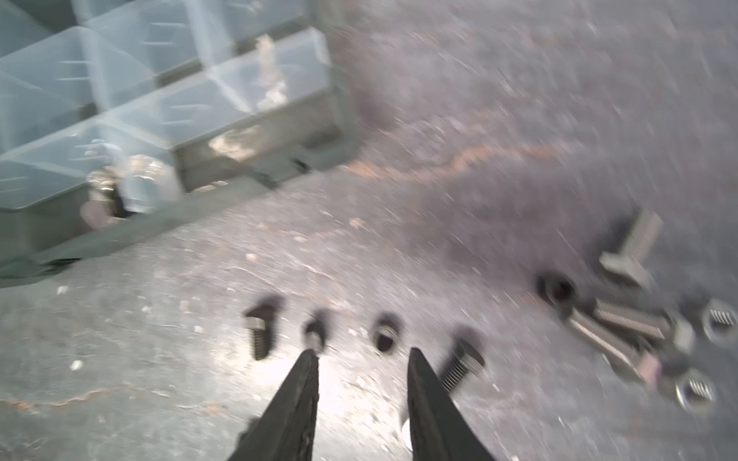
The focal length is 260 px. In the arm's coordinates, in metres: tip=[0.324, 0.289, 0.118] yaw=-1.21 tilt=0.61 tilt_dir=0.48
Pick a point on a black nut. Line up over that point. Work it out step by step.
Black nut: pixel (385, 331)
Where the gripper would land: (371, 311)
Offset right in the image ≈ 0.010 m
Offset up in the image ≈ -0.011 m
Image right, in the arm's axes = (cos(yaw), sin(yaw)) = (cos(-1.21), sin(-1.21)) = (0.353, -0.936)
Image up, in the arm's axes = (-sin(yaw), cos(yaw)) = (0.936, 0.353)
Move = offset right × image right + offset up × image up = 0.010 × (0.353, -0.936) + (-0.011) × (0.936, 0.353) = (-0.007, -0.013) m
Target = tip + move = (0.324, 0.289) + (-0.007, -0.013) = (0.317, 0.276) m
Length of the move = √((-0.007)² + (-0.013)²) = 0.015 m
Already lined up (within 0.02 m)? 0.015 < 0.02, so yes
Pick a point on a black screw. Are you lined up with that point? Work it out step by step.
Black screw: pixel (461, 359)
Where the gripper would land: (371, 311)
Offset right in the image ≈ 0.060 m
Offset up in the image ≈ -0.025 m
Image right, in the arm's axes = (cos(yaw), sin(yaw)) = (cos(-1.21), sin(-1.21)) = (0.353, -0.936)
Image up, in the arm's axes = (-sin(yaw), cos(yaw)) = (0.936, 0.353)
Move = offset right × image right + offset up × image up = 0.060 × (0.353, -0.936) + (-0.025) × (0.936, 0.353) = (-0.002, -0.065) m
Target = tip + move = (0.324, 0.289) + (-0.002, -0.065) = (0.322, 0.224) m
Length of the move = √((-0.002)² + (-0.065)²) = 0.065 m
Lined up (within 0.02 m)? 0.065 ≥ 0.02, so no
